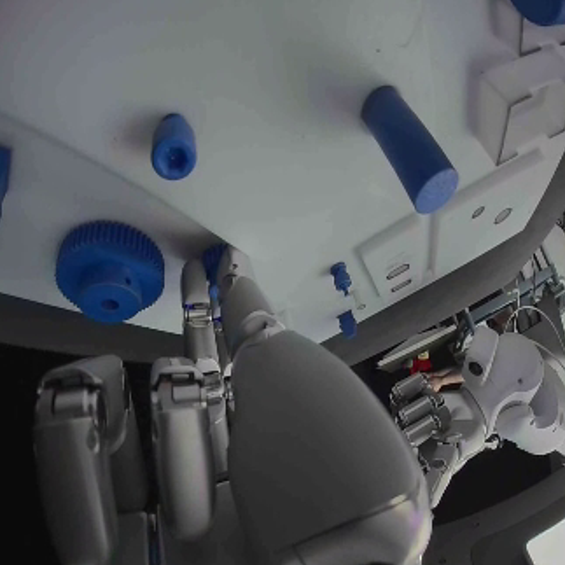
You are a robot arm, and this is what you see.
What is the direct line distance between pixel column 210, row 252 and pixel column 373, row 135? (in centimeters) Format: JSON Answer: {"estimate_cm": 9.0}
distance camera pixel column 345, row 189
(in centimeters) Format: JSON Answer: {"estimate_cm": 11.0}
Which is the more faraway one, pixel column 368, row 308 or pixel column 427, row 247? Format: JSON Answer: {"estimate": "pixel column 368, row 308"}
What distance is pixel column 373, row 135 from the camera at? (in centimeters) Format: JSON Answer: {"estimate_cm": 7.9}
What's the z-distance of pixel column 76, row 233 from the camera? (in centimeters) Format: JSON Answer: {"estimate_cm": 8.3}
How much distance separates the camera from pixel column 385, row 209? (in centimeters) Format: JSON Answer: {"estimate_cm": 13.2}
